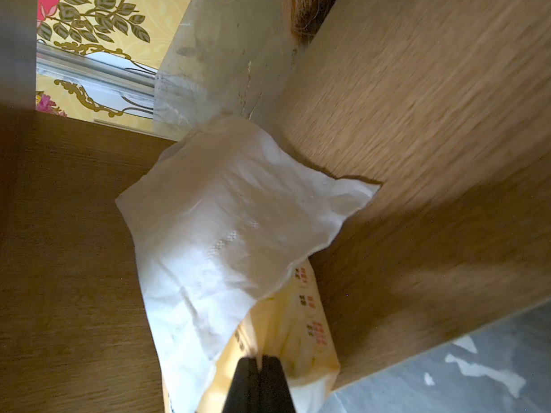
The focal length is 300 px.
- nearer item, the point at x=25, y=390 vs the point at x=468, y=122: the point at x=468, y=122
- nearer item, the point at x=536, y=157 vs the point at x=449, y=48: the point at x=536, y=157
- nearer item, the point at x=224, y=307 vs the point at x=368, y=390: the point at x=224, y=307
